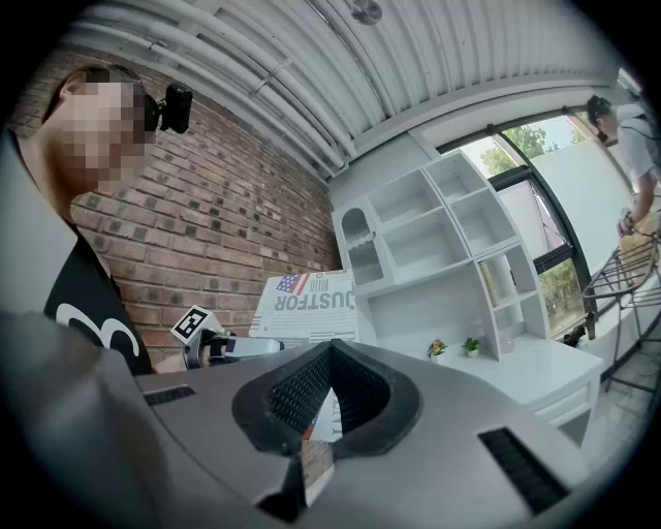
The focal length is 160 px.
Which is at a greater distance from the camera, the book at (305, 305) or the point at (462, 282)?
The point at (462, 282) is further away.

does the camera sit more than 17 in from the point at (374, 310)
yes

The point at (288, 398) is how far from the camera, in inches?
Depth: 2.4 in.

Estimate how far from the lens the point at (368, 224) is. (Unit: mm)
Around 938 mm.

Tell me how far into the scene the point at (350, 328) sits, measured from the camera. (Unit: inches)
8.0 in, roughly.

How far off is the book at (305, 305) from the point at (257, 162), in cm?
100.1 cm

